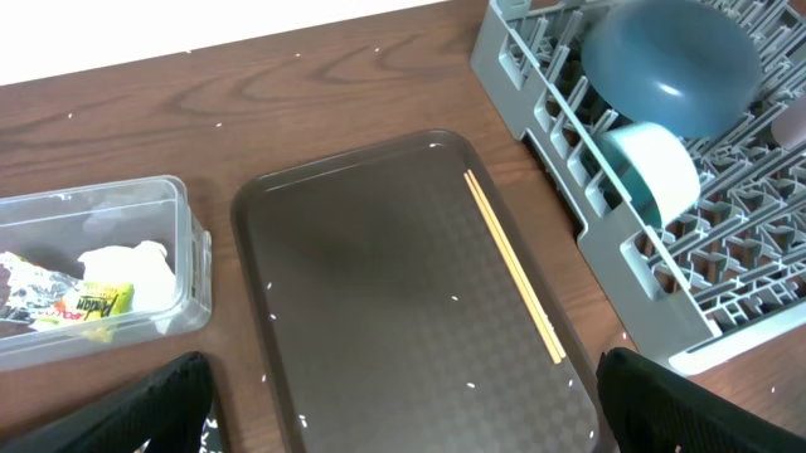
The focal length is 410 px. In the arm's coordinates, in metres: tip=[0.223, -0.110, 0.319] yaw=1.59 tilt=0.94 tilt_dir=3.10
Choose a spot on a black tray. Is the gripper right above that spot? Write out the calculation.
Black tray: pixel (412, 369)
Where the gripper would land: (373, 421)
Gap right in the image ≈ 0.036 m
Gap up in the image ≈ 0.047 m
Image right, in the arm's axes = (cos(yaw), sin(yaw)) = (cos(1.59), sin(1.59)) = (-0.019, 1.000)
Image up, in the arm's axes = (-sin(yaw), cos(yaw)) = (-1.000, -0.019)
Move = gap right * image right + gap up * image up = 0.036 * (-0.019, 1.000) + 0.047 * (-1.000, -0.019) = (-0.048, 0.035) m
New position = tip + move = (0.223, -0.110) + (-0.048, 0.035) = (0.175, -0.075) m
Distance to move = sqrt((-0.048)^2 + 0.035^2) = 0.059 m
Lined up (within 0.02 m)? 0.059 >= 0.02, so no
